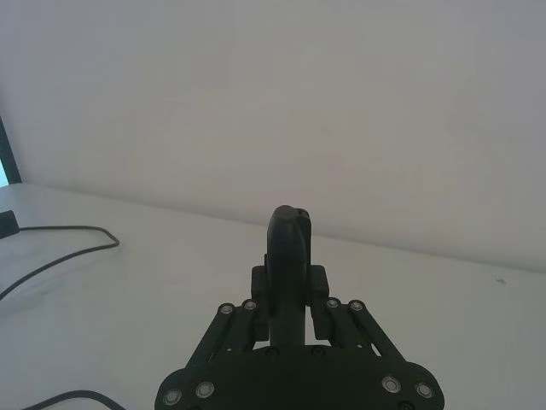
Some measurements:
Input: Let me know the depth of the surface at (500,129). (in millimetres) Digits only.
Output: 429
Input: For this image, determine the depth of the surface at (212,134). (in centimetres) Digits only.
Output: 55.5
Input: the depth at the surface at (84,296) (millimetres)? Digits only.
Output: 387
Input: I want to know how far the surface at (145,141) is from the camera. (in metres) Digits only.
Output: 0.601
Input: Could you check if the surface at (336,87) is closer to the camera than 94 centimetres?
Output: yes
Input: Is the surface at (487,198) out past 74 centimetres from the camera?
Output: no
